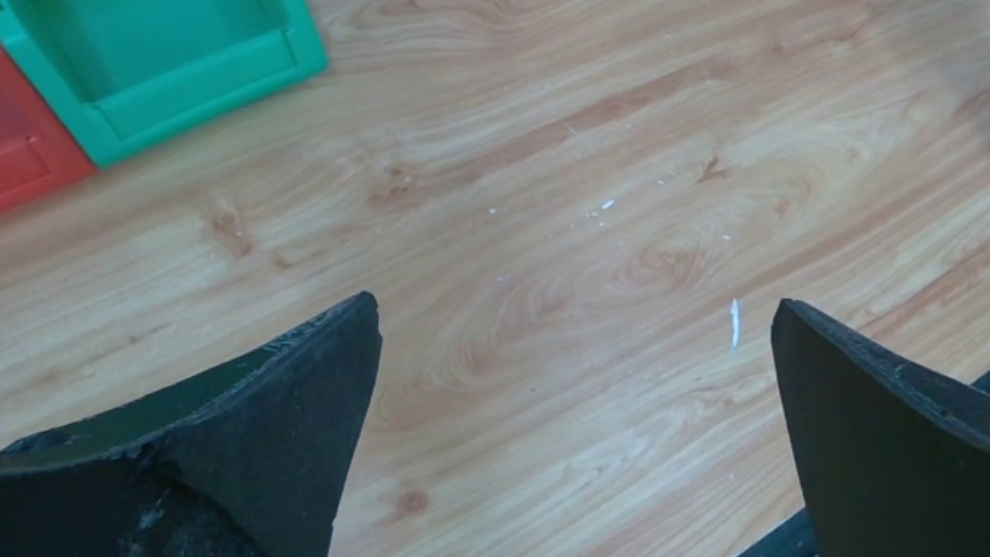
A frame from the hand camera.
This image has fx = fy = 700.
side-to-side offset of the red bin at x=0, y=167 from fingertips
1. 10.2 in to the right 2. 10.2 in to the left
2
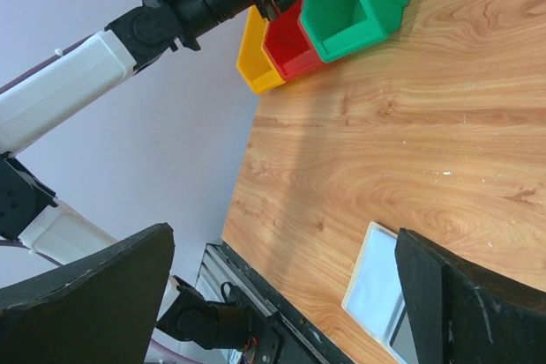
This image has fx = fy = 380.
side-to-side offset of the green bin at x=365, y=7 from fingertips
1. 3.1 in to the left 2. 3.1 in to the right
2
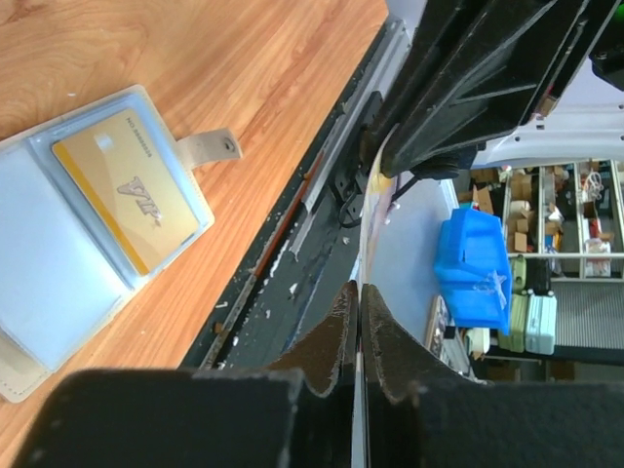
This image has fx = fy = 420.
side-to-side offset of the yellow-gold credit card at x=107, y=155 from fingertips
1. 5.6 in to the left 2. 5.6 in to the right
1
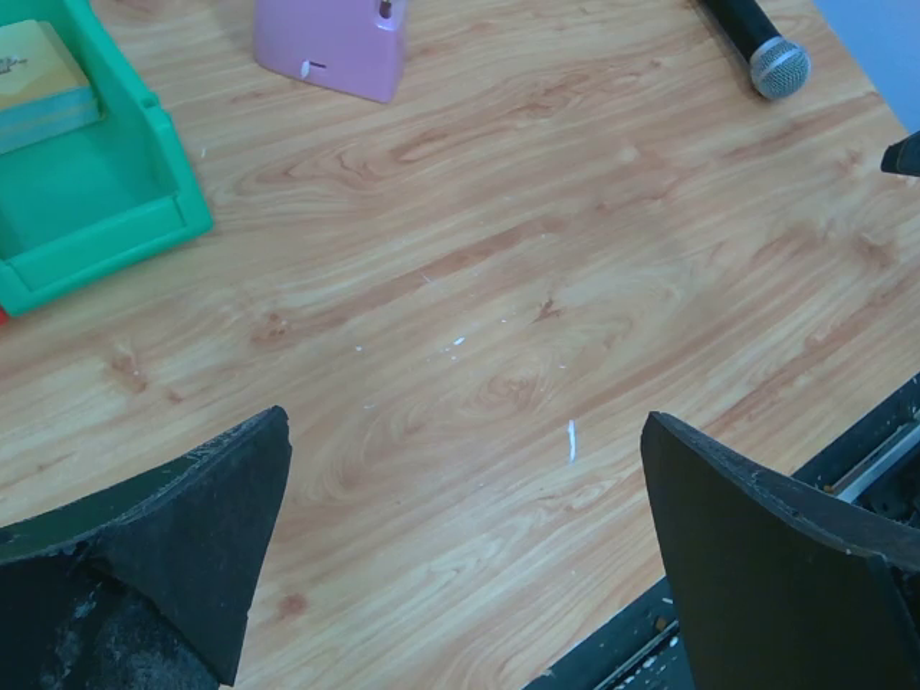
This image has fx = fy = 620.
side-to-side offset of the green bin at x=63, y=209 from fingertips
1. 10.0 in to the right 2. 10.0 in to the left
2
